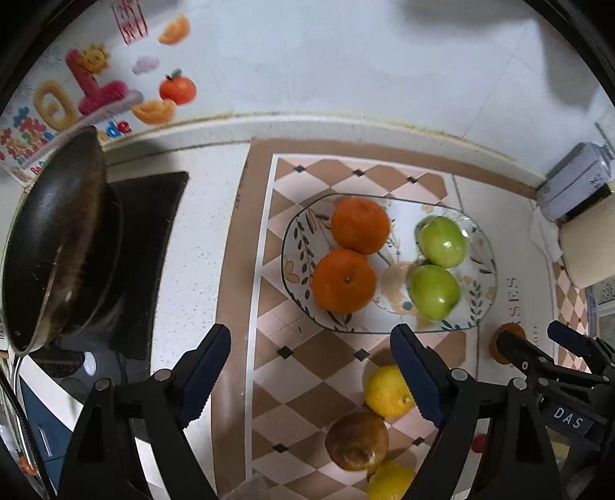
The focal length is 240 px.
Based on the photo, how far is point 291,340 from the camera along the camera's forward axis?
243 mm

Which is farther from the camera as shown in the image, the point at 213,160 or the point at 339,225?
the point at 213,160

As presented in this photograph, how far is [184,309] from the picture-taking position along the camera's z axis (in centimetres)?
25.1

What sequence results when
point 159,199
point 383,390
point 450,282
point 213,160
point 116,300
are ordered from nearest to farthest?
point 383,390 → point 450,282 → point 116,300 → point 159,199 → point 213,160

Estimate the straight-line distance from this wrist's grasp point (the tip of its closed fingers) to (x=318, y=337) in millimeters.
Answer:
124

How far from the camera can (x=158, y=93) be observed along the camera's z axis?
8.88 inches

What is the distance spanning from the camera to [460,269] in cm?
26.1

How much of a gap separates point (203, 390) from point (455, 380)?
9.3cm

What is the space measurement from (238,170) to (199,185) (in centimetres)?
6.2

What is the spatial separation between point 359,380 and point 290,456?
0.402 feet

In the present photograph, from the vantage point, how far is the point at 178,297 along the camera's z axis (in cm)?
25.6

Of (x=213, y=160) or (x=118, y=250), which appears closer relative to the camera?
(x=118, y=250)

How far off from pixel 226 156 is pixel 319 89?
17.0 centimetres

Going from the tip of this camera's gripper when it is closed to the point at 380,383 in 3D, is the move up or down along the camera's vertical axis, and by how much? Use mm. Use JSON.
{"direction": "down", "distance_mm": 80}

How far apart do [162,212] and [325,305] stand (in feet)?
0.865

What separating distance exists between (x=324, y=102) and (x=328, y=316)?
278 millimetres

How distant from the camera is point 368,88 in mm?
242

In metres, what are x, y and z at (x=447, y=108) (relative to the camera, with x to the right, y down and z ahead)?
(0.200, -0.219, 0.243)

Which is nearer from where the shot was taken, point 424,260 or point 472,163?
point 424,260

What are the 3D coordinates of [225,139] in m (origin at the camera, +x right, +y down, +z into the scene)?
(-0.132, -0.193, 0.323)

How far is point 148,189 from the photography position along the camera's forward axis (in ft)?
0.987

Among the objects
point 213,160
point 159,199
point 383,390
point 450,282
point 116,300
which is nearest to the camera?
point 383,390

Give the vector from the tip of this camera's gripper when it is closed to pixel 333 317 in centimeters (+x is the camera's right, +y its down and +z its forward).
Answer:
(2.6, 2.3, 10.4)

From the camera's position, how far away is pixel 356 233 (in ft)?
0.736

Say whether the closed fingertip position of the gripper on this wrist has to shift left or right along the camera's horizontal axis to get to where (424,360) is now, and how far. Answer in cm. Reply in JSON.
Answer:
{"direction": "right", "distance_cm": 4.5}

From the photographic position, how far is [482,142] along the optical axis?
282 millimetres

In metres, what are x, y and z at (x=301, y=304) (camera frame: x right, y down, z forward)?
(-0.007, 0.043, 0.228)
